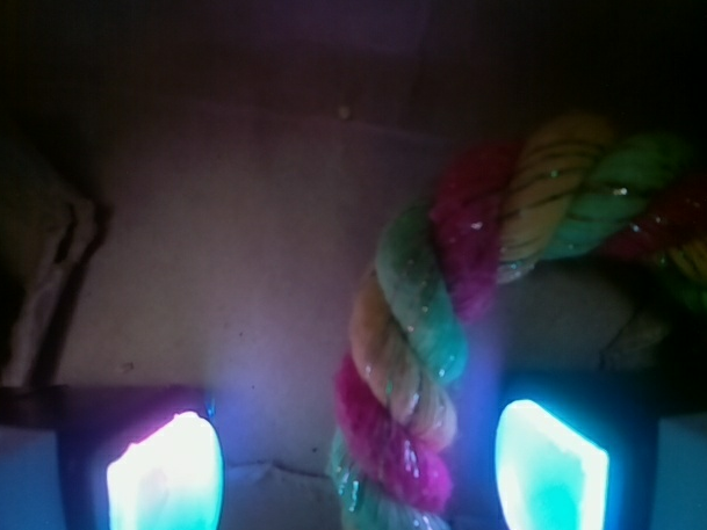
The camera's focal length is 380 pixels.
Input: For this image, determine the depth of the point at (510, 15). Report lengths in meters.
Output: 0.047
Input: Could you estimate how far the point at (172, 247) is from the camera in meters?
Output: 0.050
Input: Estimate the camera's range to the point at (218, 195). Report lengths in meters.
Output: 0.050
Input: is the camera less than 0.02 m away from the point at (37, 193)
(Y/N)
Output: N
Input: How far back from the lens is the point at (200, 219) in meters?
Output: 0.050
